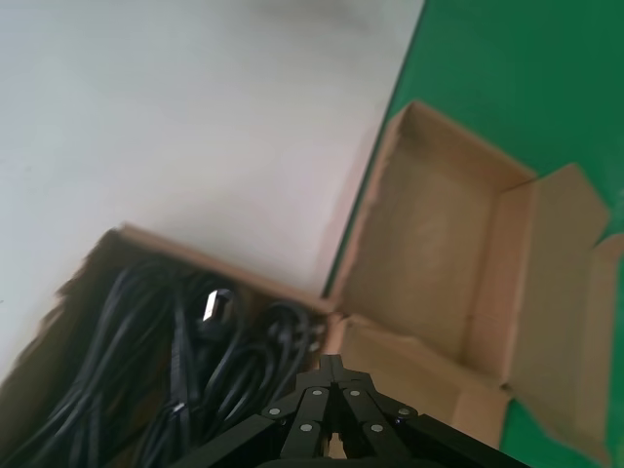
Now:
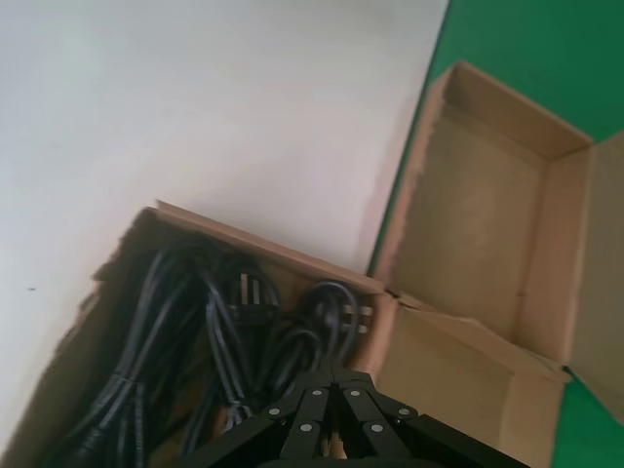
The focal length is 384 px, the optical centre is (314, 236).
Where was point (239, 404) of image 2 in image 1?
[193, 416]
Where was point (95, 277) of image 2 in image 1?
[59, 292]
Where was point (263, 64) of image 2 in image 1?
[232, 97]
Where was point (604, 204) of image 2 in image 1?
[545, 234]
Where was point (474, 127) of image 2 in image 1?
[429, 159]
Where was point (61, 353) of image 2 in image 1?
[21, 364]
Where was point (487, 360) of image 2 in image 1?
[435, 378]
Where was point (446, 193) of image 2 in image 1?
[401, 220]
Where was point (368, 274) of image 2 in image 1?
[323, 296]
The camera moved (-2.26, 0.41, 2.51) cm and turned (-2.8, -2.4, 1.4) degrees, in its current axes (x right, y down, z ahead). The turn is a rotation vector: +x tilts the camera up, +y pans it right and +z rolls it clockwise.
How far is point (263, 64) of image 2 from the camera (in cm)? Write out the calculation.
Same point in image 1: (232, 97)
Lens distortion: small
Without the rotation = (232, 97) rotated by (2.8, 2.4, -1.4) degrees = (244, 79)
Parallax in x = 244 - 263 = -19 px
Pixels from centre = 244 - 314 = -70 px
Depth = (focal length * move right - pixels from centre * move ahead) / parallax = (384 * (-2.26) - (-70) * 2.51) / (-19) = (-867.84 - (-175.7)) / (-19) = -692.14 / (-19) = 36.4 cm
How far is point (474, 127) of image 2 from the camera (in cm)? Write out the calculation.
Same point in image 1: (429, 159)
Lens distortion: small
Without the rotation = (429, 159) rotated by (2.8, 2.4, -1.4) degrees = (446, 135)
Parallax in x = 446 - 474 = -28 px
Pixels from centre = 446 - 314 = 132 px
Depth = (focal length * move right - pixels from centre * move ahead) / parallax = (384 * (-2.26) - 132 * 2.51) / (-28) = (-867.84 - 331.32) / (-28) = -1199.16 / (-28) = 42.8 cm
